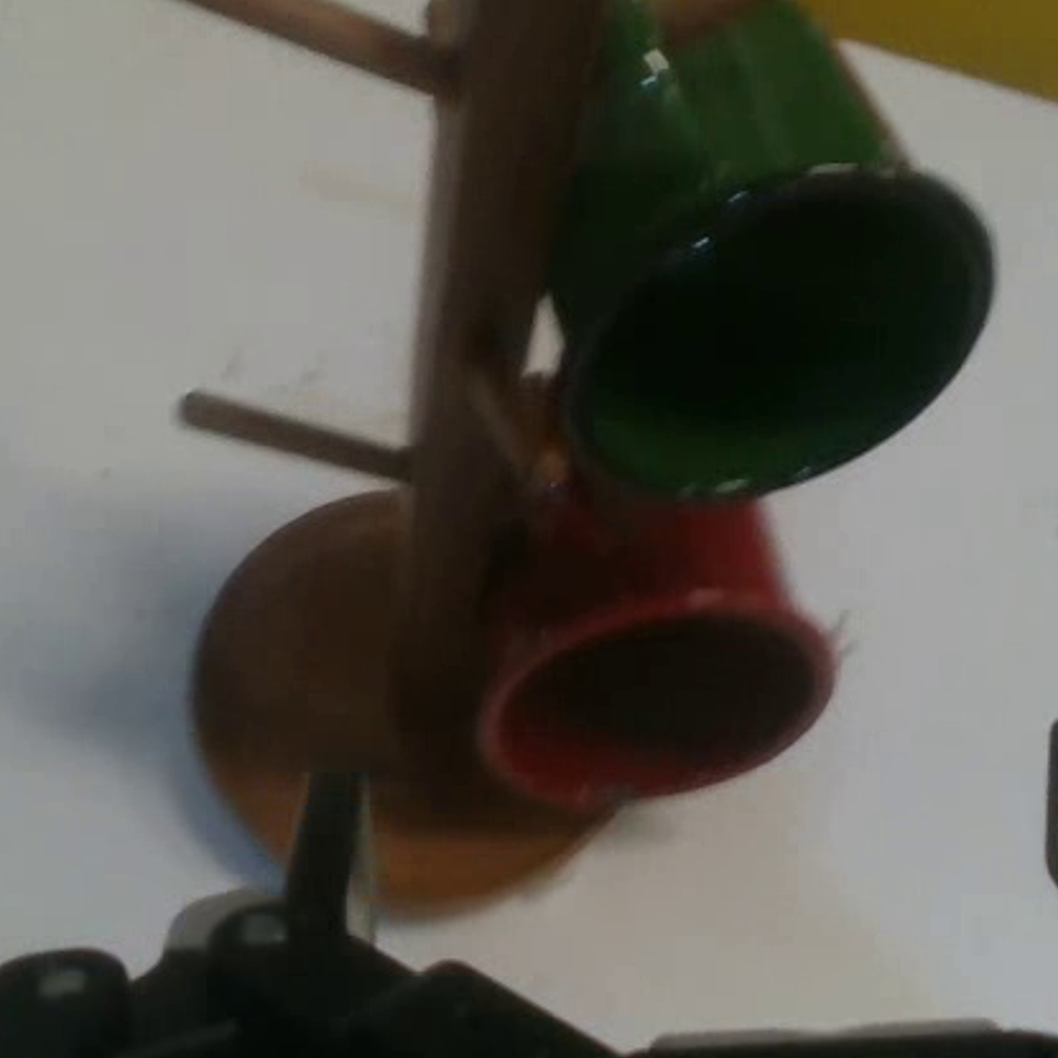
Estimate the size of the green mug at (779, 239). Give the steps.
Physical span ≈ 9.7 cm
Edge pixels: (719, 495), (826, 41)
Span in pixels = √((826 − 719)² + (495 − 41)²) = 466 px
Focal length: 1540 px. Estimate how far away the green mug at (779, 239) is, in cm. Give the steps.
Distance from the camera = focal length × physical span / span in pixels = 1540 × 9.7 / 466 = 32.1 cm
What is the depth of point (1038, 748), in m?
0.524
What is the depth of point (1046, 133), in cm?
67.8
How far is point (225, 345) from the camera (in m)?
0.593
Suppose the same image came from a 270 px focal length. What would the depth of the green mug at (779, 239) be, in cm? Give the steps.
Distance from the camera = focal length × physical span / span in pixels = 270 × 9.7 / 466 = 5.6 cm
